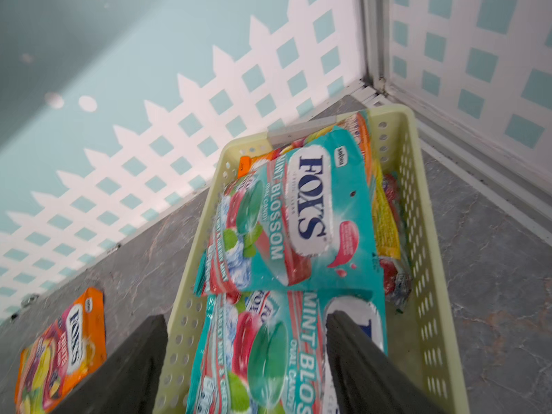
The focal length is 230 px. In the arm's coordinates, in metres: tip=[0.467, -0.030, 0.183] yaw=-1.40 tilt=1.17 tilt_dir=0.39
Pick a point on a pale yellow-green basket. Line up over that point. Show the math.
Pale yellow-green basket: pixel (393, 138)
Going straight down, the gripper lands at: (302, 356)
Gap right in the picture ≈ 0.114 m
Gap up in the picture ≈ 0.176 m
Picture right, in the arm's axes = (cos(yaw), sin(yaw)) = (cos(-1.40), sin(-1.40)) = (0.170, -0.985)
Picture up, in the arm's axes = (-sin(yaw), cos(yaw)) = (0.985, 0.170)
Move = gap right * picture right + gap up * picture up = 0.114 * (0.170, -0.985) + 0.176 * (0.985, 0.170) = (0.193, -0.082) m
Goal = tip + move = (0.467, -0.030) + (0.193, -0.082) = (0.660, -0.112) m
Distance to move = sqrt(0.193^2 + (-0.082)^2) = 0.210 m
Lined up to begin with (within 0.02 m)? 0.210 >= 0.02, so no
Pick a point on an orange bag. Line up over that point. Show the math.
Orange bag: pixel (65, 355)
Going straight down, the gripper lands at: (302, 356)
Gap right in the picture ≈ -0.386 m
Gap up in the picture ≈ 0.020 m
Picture right, in the arm's axes = (cos(yaw), sin(yaw)) = (cos(-1.40), sin(-1.40)) = (0.170, -0.985)
Picture up, in the arm's axes = (-sin(yaw), cos(yaw)) = (0.985, 0.170)
Move = gap right * picture right + gap up * picture up = -0.386 * (0.170, -0.985) + 0.020 * (0.985, 0.170) = (-0.046, 0.384) m
Goal = tip + move = (0.467, -0.030) + (-0.046, 0.384) = (0.421, 0.354) m
Distance to move = sqrt((-0.046)^2 + 0.384^2) = 0.387 m
Lined up to begin with (within 0.02 m)? 0.387 >= 0.02, so no
